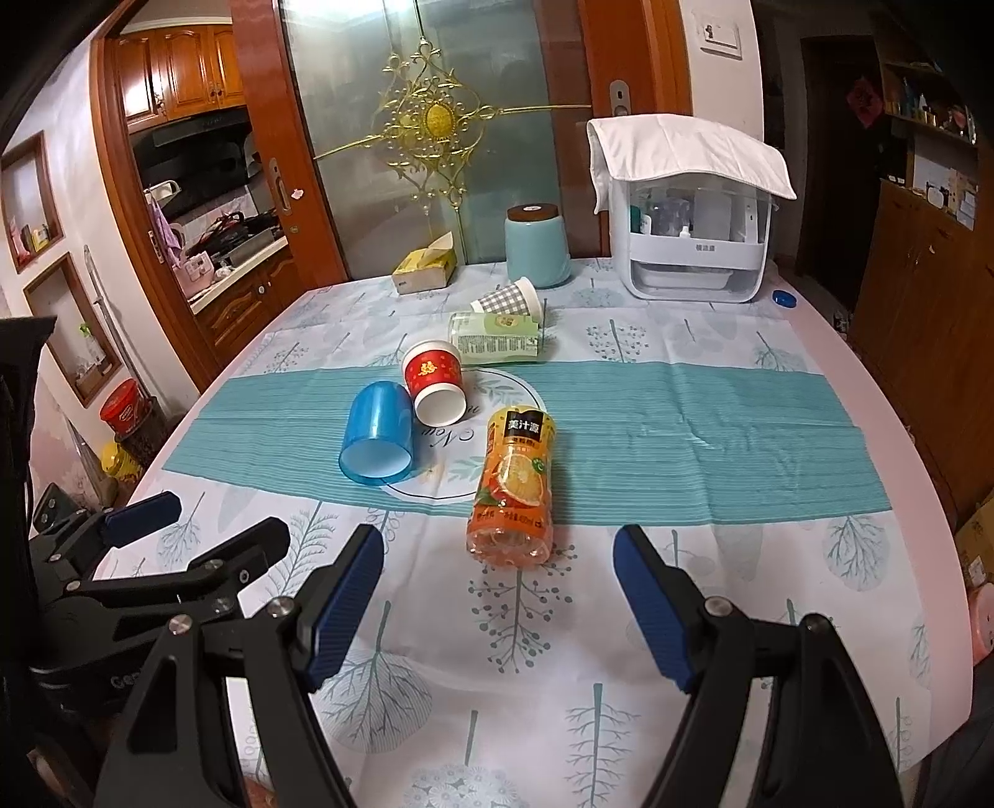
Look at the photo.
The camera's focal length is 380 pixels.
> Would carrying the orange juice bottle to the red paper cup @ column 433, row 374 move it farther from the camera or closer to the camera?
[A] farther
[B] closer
[A]
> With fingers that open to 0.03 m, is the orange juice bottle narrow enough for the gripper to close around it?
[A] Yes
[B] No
[B]
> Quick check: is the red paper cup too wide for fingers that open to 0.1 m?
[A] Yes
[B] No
[B]
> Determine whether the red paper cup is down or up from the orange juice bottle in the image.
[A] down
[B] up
[B]
